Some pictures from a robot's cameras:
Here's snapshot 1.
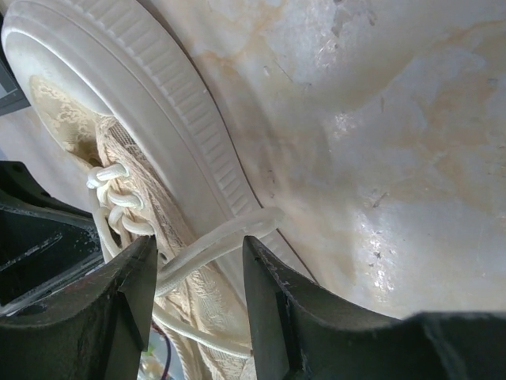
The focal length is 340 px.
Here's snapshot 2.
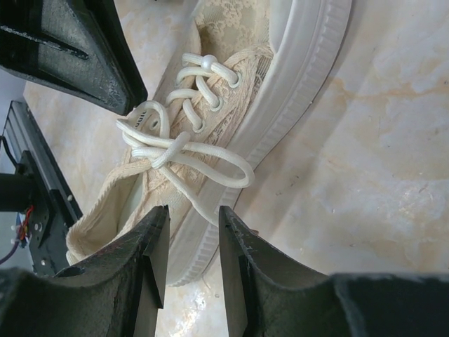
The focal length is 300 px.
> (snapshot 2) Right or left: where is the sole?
right
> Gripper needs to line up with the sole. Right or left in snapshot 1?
left
